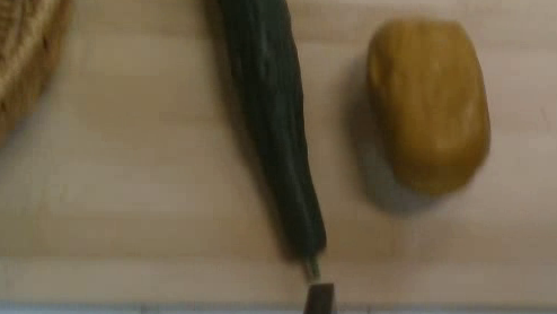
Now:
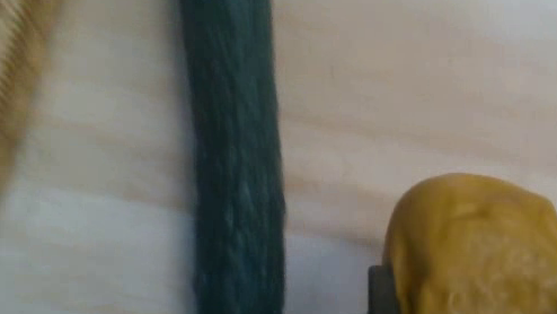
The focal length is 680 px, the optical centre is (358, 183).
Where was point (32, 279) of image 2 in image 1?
[98, 101]
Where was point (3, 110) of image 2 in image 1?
out of view
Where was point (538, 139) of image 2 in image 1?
out of view
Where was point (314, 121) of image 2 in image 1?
out of view
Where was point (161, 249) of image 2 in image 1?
[194, 65]
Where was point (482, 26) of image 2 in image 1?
out of view
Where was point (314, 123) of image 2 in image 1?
out of view
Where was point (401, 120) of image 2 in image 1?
out of view
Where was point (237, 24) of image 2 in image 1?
out of view
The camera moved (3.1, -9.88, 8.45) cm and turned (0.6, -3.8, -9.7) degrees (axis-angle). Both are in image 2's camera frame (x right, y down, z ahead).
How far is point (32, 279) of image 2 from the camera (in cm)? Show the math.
In image 1: (98, 101)
Lens distortion: small
Without the rotation = (98, 101) rotated by (-0.6, 3.8, 9.7) degrees = (165, 72)
Shift in y = 72 - 279 = -207 px
Pixels from centre = 72 - 183 = -111 px
Depth = (focal length * move down - pixels from centre * move ahead) / shift = (680 * (-9.88) - (-111) * 8.45) / (-207) = (-6718.4 - (-937.95)) / (-207) = -5780.45 / (-207) = 27.9 cm
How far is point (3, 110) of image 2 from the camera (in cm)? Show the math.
In image 1: out of view, so can't triangulate
Depth: about 28.3 cm
